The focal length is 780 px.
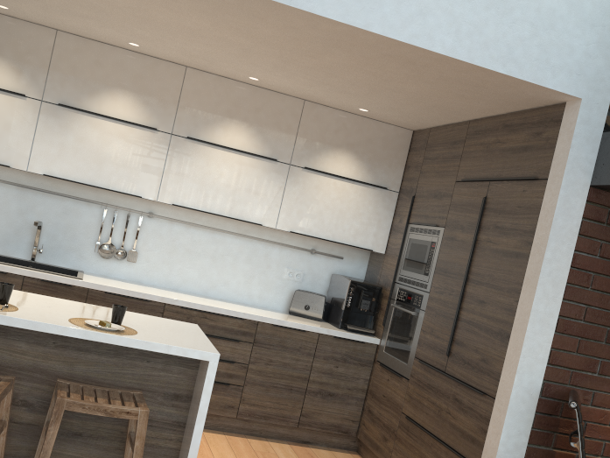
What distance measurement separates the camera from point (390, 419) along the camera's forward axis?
506 cm

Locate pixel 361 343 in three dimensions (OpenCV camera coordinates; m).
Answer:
(0.40, 0.82, 5.51)

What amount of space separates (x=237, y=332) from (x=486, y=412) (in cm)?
193

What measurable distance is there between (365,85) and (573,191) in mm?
1437

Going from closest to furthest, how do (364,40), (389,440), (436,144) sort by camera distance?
(364,40) → (389,440) → (436,144)

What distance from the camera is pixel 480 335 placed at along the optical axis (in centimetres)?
422

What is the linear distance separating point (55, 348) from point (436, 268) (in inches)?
97.1

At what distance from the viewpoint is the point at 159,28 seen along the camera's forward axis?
4.44 meters

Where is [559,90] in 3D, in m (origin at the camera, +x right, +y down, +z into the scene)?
(1.23, -0.67, 3.78)

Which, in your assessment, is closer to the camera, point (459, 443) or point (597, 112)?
point (597, 112)

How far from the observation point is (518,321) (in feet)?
12.8

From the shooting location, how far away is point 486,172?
4.59 meters

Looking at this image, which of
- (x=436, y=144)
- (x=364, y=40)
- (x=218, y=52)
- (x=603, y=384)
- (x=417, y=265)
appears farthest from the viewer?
(x=417, y=265)

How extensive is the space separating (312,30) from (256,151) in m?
1.88

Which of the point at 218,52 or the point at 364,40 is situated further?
the point at 218,52

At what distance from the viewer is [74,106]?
5.19m

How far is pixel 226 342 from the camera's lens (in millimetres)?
5260

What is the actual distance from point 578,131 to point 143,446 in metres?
2.52

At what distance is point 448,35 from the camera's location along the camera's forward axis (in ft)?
11.9

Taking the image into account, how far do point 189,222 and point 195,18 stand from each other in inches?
77.9

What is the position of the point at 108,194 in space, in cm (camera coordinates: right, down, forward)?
(-141, -24, 559)

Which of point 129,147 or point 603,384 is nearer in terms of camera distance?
point 603,384

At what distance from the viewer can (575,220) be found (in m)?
3.85
